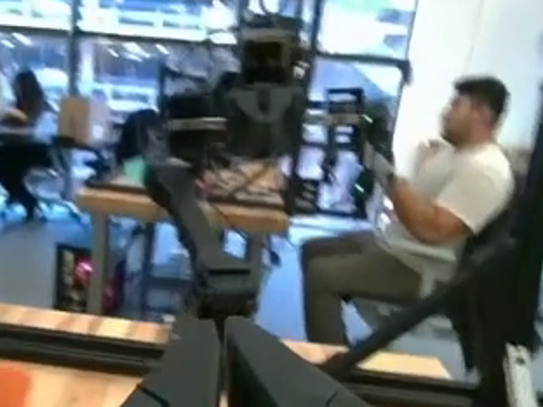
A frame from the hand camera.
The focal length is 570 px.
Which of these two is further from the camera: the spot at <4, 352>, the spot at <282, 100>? spot at <4, 352>
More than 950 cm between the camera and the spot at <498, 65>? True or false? False.
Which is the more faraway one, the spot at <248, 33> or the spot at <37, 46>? spot at <37, 46>
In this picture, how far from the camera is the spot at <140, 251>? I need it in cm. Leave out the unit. 317
